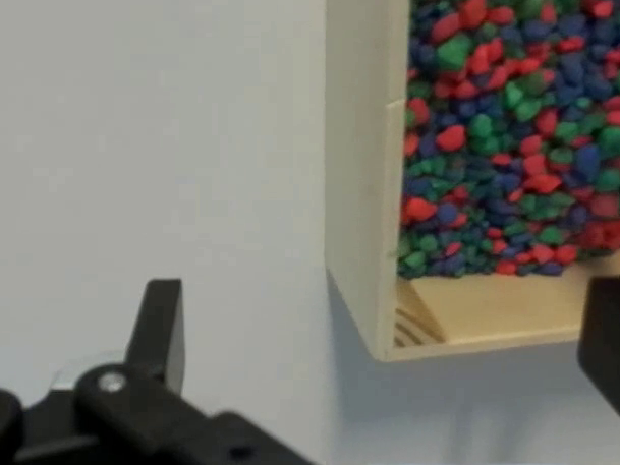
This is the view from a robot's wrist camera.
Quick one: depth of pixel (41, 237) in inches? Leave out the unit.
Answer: 9.1
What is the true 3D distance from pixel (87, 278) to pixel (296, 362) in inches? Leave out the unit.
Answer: 3.2
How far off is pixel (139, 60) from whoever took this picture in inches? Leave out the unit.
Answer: 8.4
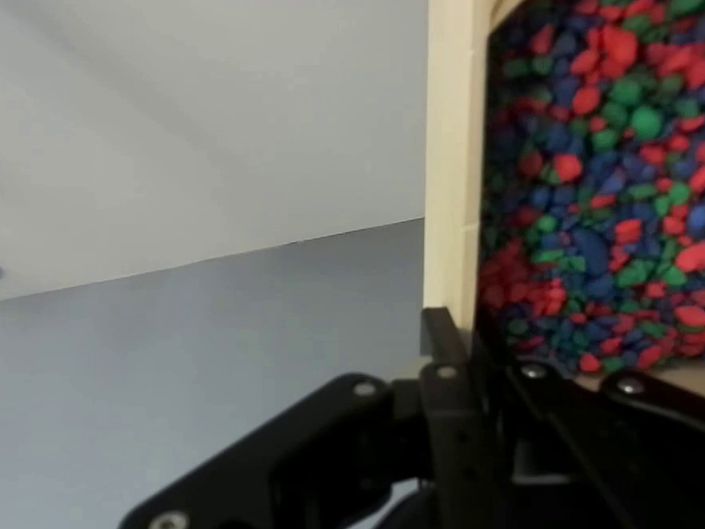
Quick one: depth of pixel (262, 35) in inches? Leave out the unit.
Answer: 14.6
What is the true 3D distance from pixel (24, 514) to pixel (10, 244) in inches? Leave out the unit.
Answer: 13.0
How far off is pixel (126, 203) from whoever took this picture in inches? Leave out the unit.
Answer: 23.6
